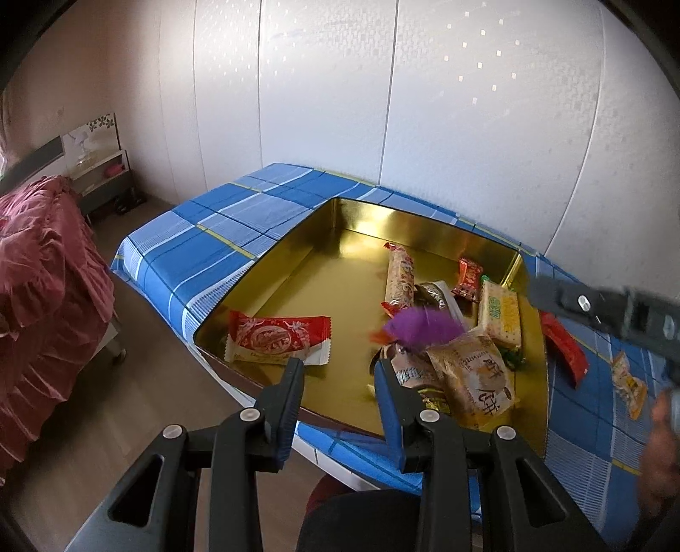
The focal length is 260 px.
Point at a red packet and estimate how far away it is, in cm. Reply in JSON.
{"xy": [553, 330], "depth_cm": 23.6}
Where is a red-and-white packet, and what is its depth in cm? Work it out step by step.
Pixel: (253, 340)
Opposite edges: (227, 336), (330, 342)
Span in pixels = √((330 − 227)² + (342 − 336)²) = 103 px
True span ≈ 8.9 cm
Depth = focal length × true span ÷ span in pixels = 260 × 8.9 ÷ 103 = 22.5 cm
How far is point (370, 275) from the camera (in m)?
0.312
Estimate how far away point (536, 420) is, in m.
0.140
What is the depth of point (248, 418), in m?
0.073
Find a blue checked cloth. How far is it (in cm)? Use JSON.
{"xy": [187, 257], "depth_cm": 32.2}
